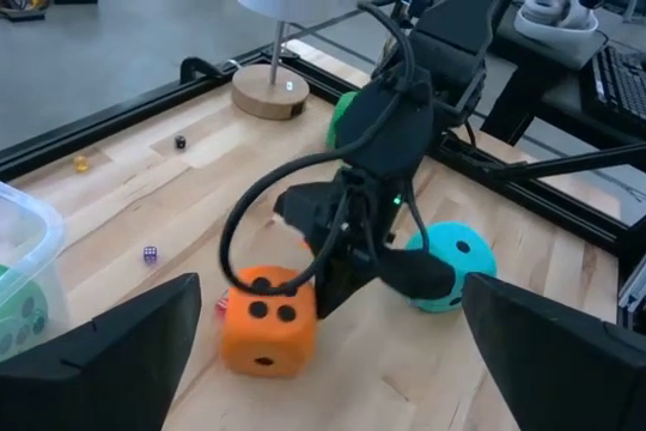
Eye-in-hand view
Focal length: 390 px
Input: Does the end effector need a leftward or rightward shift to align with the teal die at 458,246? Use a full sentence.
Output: From the hand's current position, the teal die at 458,246 is to the right.
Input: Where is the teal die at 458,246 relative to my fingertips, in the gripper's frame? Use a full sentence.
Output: Using the gripper's own axes, the move from the fingertips to the teal die at 458,246 is 0.171 metres to the right, 0.124 metres down and 0.308 metres forward.
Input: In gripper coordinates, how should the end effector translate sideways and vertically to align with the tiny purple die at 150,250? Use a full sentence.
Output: Aligning the claw with the tiny purple die at 150,250 in the gripper's own frame takes 0.178 metres to the left and 0.126 metres down.
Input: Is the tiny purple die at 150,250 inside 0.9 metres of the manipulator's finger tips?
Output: Yes
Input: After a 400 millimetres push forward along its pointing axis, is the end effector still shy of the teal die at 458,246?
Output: No
